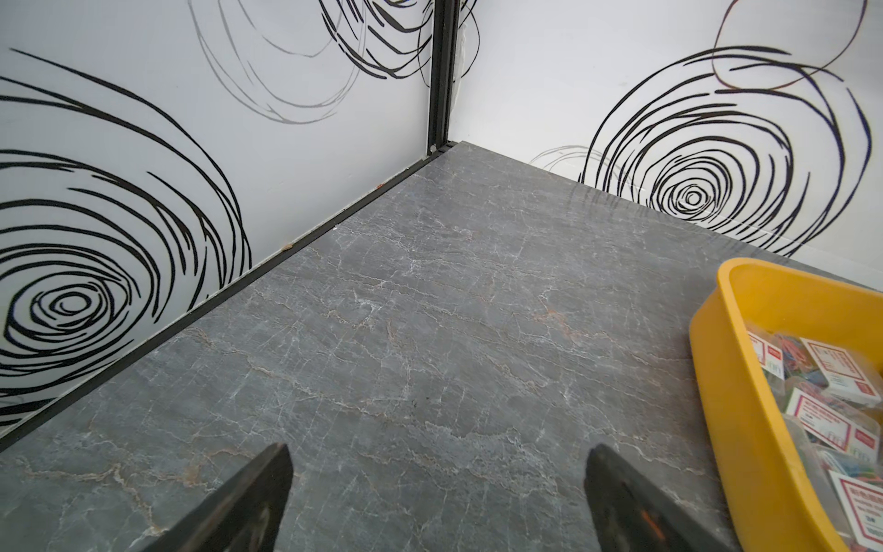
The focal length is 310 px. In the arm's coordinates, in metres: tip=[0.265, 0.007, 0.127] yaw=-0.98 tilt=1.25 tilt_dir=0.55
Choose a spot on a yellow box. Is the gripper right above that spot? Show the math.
Yellow box: pixel (786, 300)
Where the gripper would land: (414, 527)
Gap right in the picture ≈ 0.324 m
Gap up in the picture ≈ 0.149 m
Picture right, in the arm's axes = (cos(yaw), sin(yaw)) = (cos(-0.98), sin(-0.98)) = (0.557, -0.830)
Picture up, in the arm's axes = (-sin(yaw), cos(yaw)) = (0.830, 0.557)
Move = gap right * picture right + gap up * picture up = 0.324 * (0.557, -0.830) + 0.149 * (0.830, 0.557) = (0.304, -0.186) m
Goal = tip + move = (0.265, 0.007) + (0.304, -0.186) = (0.569, -0.179) m
Distance to move = sqrt(0.304^2 + (-0.186)^2) = 0.356 m
Lined up (within 0.02 m)? 0.356 >= 0.02, so no
